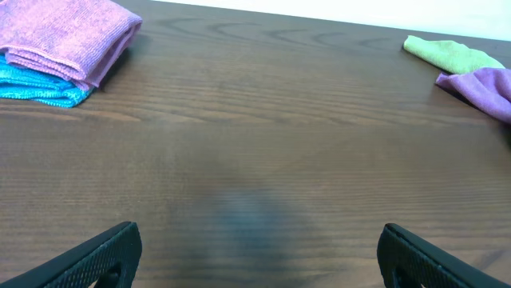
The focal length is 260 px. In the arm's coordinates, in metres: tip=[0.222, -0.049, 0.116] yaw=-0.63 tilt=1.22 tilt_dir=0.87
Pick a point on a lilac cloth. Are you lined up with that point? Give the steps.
Lilac cloth: pixel (66, 37)
Spot straight below the gripper: below the image
Gap right in the image ~ -0.201 m
Gap up in the image ~ 0.238 m
Image right, in the arm's axes = (cos(yaw), sin(yaw)) = (cos(-0.63), sin(-0.63)) = (0.808, -0.589)
Image up, in the arm's axes = (-sin(yaw), cos(yaw)) = (0.589, 0.808)
Move = gap right * image right + gap up * image up = -0.201 * (0.808, -0.589) + 0.238 * (0.589, 0.808) = (-0.022, 0.311) m
Target = tip + move = (0.222, -0.049) + (-0.022, 0.311) = (0.200, 0.262) m
Distance to move = sqrt((-0.022)**2 + 0.311**2) = 0.312 m
Lined up (within 0.02 m)? 0.312 >= 0.02, so no
